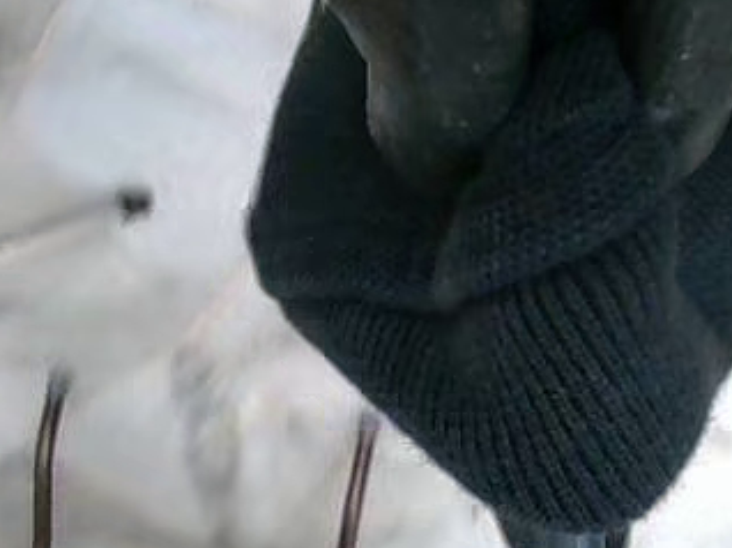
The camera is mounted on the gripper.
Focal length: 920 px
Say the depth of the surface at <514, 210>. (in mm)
68
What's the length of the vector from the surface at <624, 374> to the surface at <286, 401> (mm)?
1053
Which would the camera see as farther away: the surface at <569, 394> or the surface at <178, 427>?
surface at <178, 427>
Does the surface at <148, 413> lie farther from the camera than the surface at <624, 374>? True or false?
true
